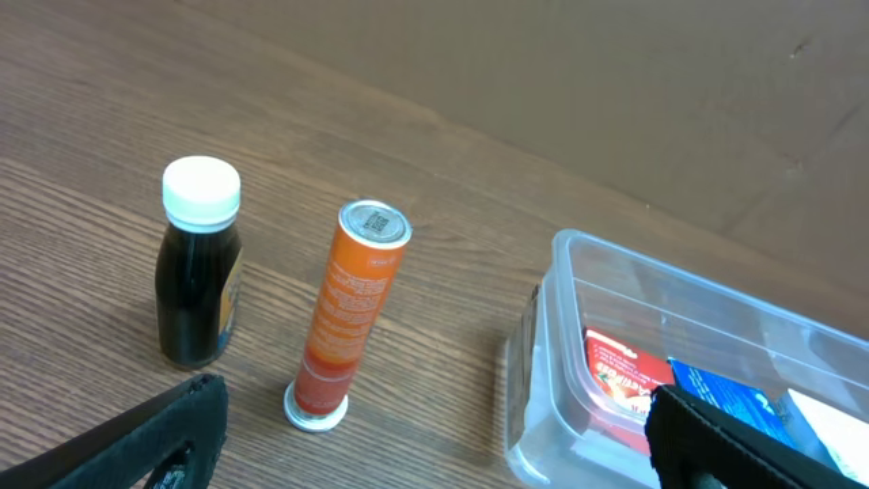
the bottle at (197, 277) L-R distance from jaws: left: 10.5 cm
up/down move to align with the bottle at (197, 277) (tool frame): down: 2.6 cm
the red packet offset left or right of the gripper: right: 13.3 cm
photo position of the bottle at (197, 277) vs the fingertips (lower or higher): higher
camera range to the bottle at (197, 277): 19.3 cm
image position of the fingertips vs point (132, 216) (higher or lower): lower
